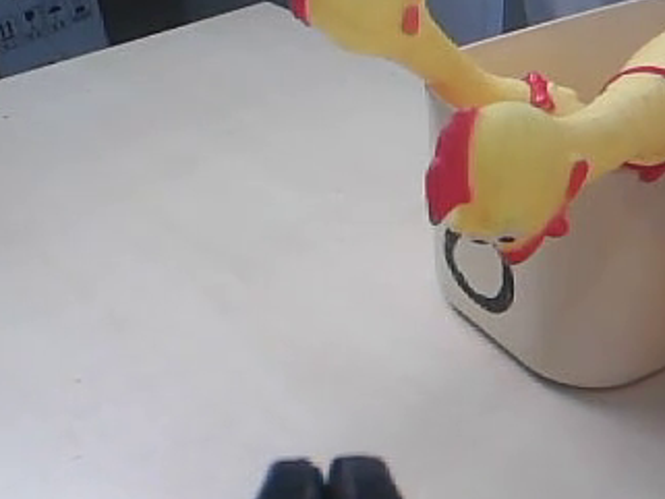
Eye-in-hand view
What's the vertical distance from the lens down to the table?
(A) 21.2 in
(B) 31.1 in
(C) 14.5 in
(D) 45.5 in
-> (C)
